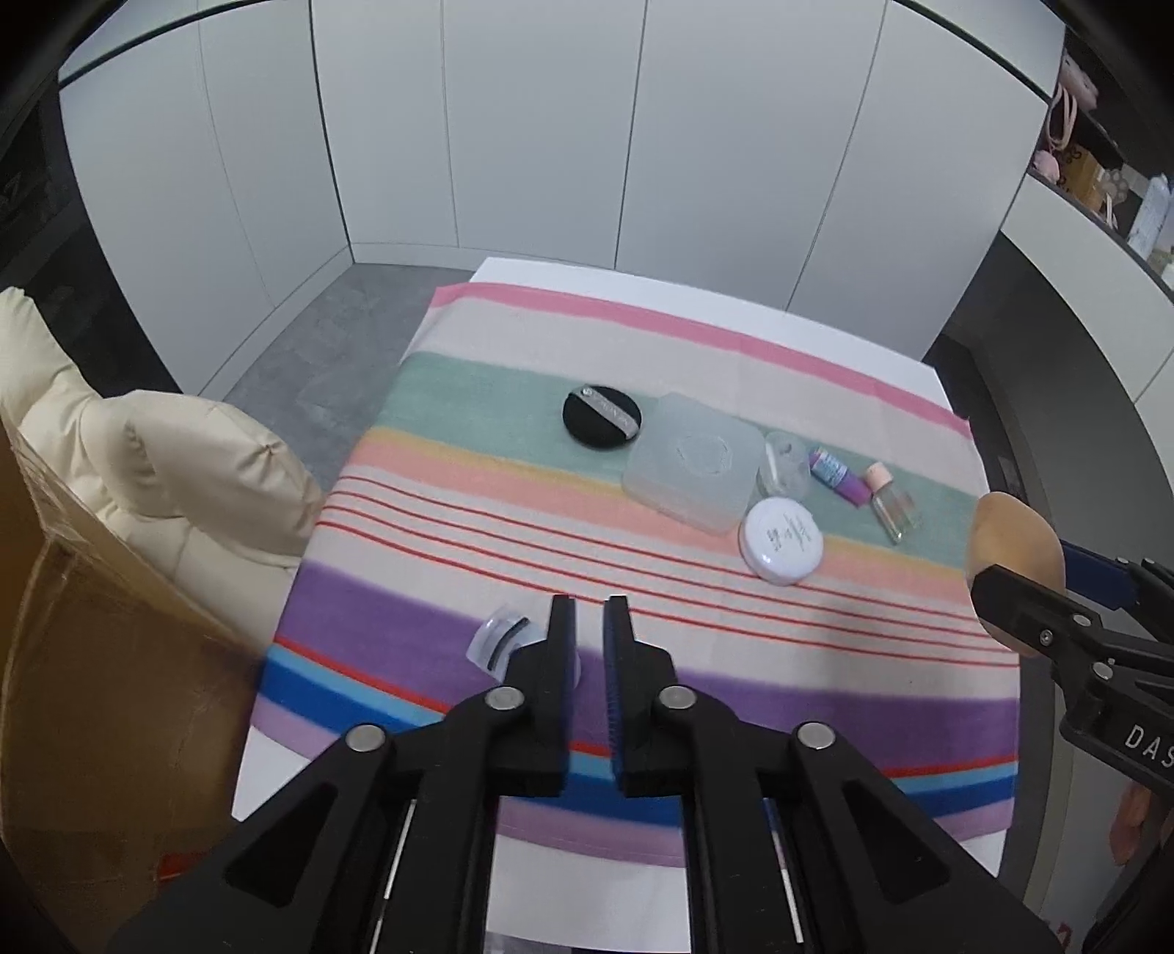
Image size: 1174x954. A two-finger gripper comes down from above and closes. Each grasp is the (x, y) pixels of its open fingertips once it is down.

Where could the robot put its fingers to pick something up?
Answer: [[638, 429], [757, 482]]

